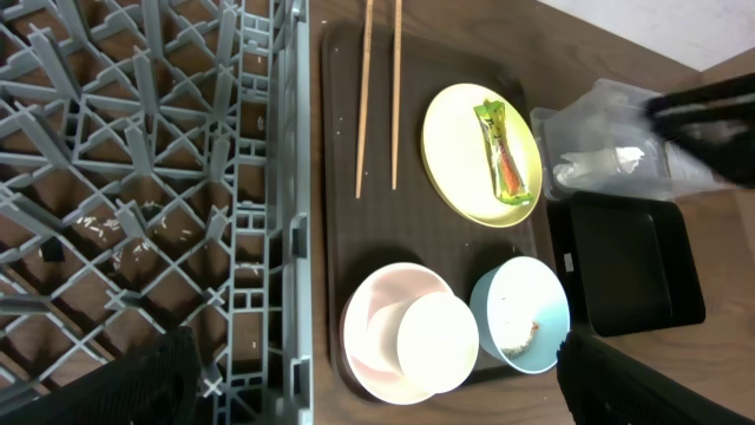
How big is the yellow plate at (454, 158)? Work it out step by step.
True span ≈ 18.4 cm
Opposite edges: (447, 89), (514, 223)
Span in pixels = √((514 − 447)² + (223 − 89)²) = 150 px
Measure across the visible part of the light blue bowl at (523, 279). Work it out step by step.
True span ≈ 12.1 cm
Opposite edges: (507, 262), (537, 372)
Span in pixels = √((537 − 507)² + (372 − 262)²) = 114 px
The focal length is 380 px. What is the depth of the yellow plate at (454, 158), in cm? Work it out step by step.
Depth = focal length × true span / span in pixels = 380 × 18.4 / 150 = 46.6 cm
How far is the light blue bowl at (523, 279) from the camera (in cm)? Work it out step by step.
Depth = focal length × true span / span in pixels = 380 × 12.1 / 114 = 40.3 cm
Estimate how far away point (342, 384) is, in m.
0.35
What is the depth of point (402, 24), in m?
0.49
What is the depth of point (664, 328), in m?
0.56
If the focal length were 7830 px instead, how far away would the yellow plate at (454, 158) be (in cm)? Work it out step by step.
Depth = focal length × true span / span in pixels = 7830 × 18.4 / 150 = 960.5 cm
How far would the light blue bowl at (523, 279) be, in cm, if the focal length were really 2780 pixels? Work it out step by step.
Depth = focal length × true span / span in pixels = 2780 × 12.1 / 114 = 295.1 cm
